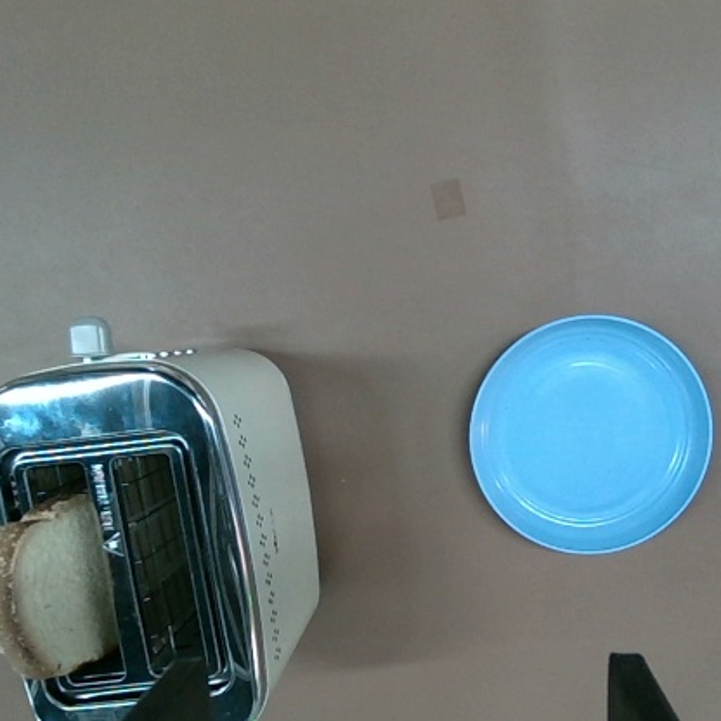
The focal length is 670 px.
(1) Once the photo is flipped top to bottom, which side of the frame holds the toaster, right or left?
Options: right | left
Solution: left
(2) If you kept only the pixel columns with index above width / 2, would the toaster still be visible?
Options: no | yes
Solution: no
